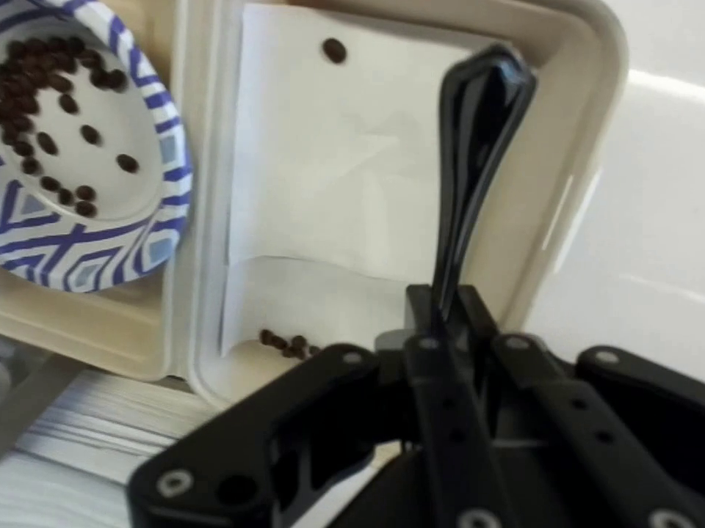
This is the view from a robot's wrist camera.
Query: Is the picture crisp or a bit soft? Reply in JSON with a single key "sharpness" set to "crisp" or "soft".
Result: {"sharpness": "soft"}
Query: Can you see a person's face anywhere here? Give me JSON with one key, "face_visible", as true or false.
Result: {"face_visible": false}
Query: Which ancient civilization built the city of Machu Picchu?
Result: The Inca built Machu Picchu in the 15th century.
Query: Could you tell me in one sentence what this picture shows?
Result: A robot gripper holds a shiny black utensil above a beige tray lined with white paper, with small dark brown beans on the paper and more in a blue-and-white patterned bowl at the left.
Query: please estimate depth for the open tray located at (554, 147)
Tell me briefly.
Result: Relative to the camera, the open tray located at (554, 147) sits at a depth of 233mm.
